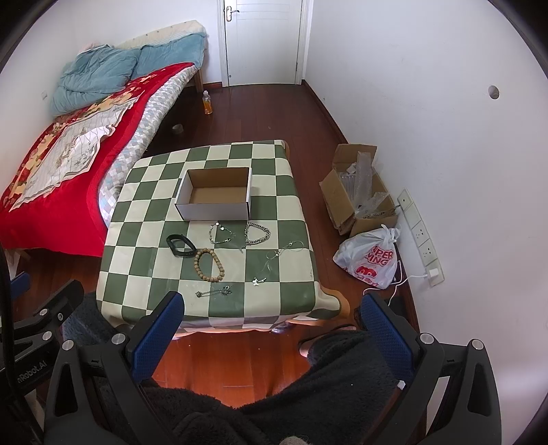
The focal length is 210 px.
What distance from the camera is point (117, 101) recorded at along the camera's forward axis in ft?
3.312

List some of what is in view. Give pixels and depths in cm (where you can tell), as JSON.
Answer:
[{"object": "black band", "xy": [181, 245]}, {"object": "white plastic bag", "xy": [372, 257], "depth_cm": 78.6}, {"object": "wooden bead bracelet", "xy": [210, 265]}, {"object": "thin silver chain", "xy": [277, 254]}, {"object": "empty white cardboard box", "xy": [216, 197], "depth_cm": 57.1}, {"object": "open cardboard box", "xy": [360, 192], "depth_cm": 103.0}]

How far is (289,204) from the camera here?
0.566 m

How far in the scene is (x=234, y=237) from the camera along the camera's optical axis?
509mm

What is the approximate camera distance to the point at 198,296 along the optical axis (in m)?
0.428

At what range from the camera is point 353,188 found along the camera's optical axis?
41.92 inches

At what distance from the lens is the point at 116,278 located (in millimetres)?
435

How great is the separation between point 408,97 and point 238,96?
1.793 metres

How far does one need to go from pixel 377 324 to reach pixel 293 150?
1439 mm

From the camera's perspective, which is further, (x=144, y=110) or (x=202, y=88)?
(x=202, y=88)

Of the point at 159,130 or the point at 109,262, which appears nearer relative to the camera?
the point at 109,262

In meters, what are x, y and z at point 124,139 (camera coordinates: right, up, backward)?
(-0.658, 0.420, -0.707)

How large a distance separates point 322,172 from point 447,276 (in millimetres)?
958

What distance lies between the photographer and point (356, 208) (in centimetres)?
104.5

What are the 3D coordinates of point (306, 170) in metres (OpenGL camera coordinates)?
(0.219, 0.393, -1.284)

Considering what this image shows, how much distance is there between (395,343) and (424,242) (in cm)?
86.7

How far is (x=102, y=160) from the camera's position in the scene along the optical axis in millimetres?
602

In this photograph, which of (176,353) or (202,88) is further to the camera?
(202,88)
